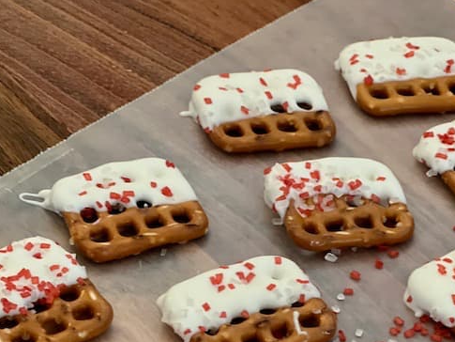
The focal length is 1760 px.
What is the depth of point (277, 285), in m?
0.34
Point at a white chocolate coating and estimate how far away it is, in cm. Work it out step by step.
Position in the image: (118, 187)
Opposite edges: (21, 198), (186, 179)
Apparent size = sqrt((186 - 21)**2 + (198 - 179)**2) = 166 px
Real size ~ 3.4 cm
Depth = focal length * real size / apparent size = 1760 * 3.4 / 166 = 36.0 cm
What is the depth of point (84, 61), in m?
0.42
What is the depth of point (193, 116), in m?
0.38
